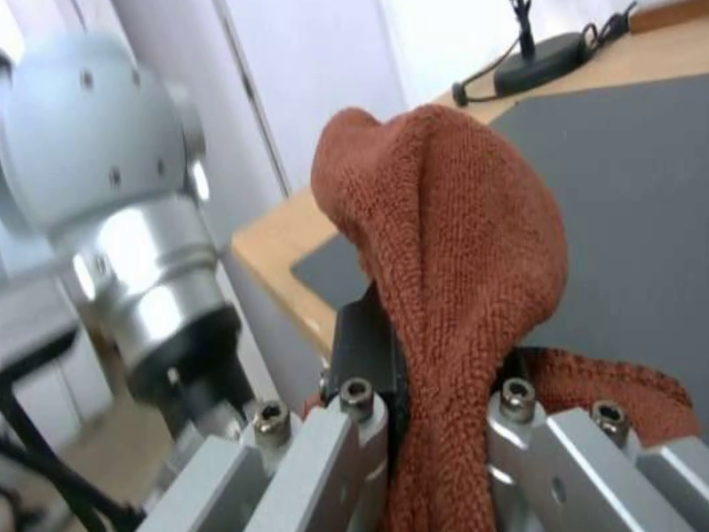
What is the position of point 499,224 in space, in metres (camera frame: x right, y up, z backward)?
(0.040, 0.009, -0.118)

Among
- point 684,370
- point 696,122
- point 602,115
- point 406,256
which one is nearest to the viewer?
point 406,256

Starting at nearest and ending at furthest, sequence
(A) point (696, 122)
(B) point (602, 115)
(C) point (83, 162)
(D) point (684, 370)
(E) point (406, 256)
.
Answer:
(E) point (406, 256) < (D) point (684, 370) < (C) point (83, 162) < (A) point (696, 122) < (B) point (602, 115)

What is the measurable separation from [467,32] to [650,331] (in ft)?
3.026

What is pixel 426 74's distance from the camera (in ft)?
3.940

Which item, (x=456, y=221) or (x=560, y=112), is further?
(x=560, y=112)

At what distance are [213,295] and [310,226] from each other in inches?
14.05

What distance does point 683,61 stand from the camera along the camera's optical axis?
1.561ft

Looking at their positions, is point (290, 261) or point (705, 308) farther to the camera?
point (290, 261)

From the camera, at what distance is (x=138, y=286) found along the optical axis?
24.0 cm

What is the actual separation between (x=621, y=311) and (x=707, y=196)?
11.0cm

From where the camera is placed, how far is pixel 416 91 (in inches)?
49.74

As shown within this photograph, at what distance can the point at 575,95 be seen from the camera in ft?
1.776

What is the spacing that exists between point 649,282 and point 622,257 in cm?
2.9

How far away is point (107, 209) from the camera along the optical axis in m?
0.244

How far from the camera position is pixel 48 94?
0.764 feet

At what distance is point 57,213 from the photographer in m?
0.236

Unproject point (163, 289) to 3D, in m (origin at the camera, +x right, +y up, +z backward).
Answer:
(-0.106, -0.010, -0.244)

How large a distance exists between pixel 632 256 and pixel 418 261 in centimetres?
21.5

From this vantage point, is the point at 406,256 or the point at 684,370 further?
the point at 684,370

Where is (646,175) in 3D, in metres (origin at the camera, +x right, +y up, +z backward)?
(0.228, 0.053, -0.326)

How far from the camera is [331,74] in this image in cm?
129.9

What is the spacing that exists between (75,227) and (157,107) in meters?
0.072
